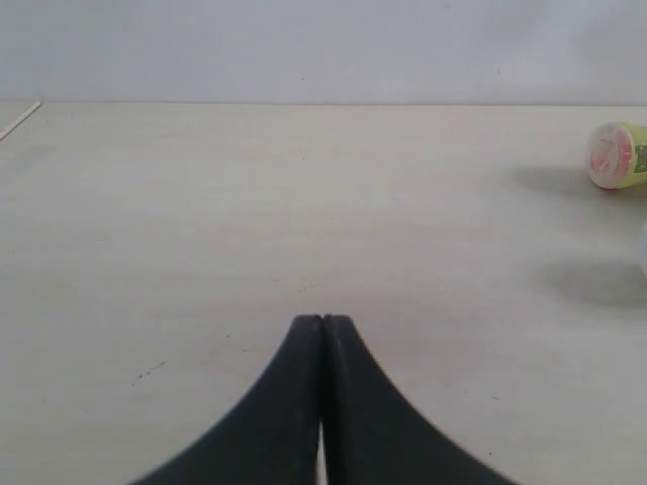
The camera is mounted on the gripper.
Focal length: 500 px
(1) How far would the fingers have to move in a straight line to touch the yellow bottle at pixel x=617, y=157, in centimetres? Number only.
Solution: 43.0
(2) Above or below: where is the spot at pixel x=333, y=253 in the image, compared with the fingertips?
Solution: above
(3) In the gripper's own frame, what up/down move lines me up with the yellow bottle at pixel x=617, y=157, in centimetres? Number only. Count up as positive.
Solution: -3.3
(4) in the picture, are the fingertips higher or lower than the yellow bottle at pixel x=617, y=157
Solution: lower
